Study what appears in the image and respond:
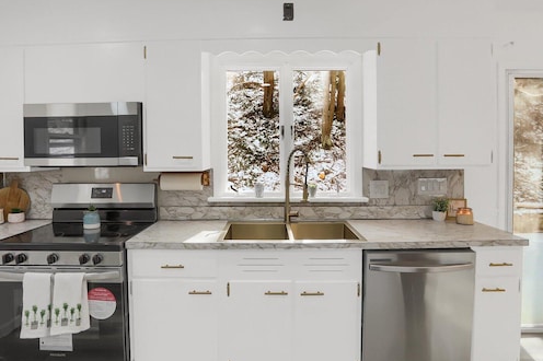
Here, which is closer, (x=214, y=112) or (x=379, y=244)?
(x=379, y=244)

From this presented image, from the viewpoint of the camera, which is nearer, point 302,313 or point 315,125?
point 302,313

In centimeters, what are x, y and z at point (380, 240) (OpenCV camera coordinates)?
(65, 35, 231)

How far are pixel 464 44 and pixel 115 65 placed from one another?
2.33 meters

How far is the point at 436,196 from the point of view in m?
2.91

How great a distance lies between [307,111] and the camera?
2981 mm

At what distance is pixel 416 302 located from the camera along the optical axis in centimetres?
228

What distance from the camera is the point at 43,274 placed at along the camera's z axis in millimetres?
2196

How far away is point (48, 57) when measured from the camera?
2.51 meters

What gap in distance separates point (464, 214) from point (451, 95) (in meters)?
0.82

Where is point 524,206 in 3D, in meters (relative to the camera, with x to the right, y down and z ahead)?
(2.03, 0.20, 3.12)

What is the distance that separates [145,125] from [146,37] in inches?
23.1

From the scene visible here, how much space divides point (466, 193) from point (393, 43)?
1.32m

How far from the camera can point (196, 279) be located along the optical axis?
2.29 metres

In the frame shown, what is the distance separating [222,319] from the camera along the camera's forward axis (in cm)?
230

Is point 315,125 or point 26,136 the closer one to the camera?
point 26,136

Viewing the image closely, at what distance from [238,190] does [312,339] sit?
4.03ft

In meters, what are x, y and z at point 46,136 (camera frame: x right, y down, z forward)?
(-1.52, -0.30, 2.52)

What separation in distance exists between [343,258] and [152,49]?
1823 mm

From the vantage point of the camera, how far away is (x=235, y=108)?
2986mm

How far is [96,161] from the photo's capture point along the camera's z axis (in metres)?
2.51
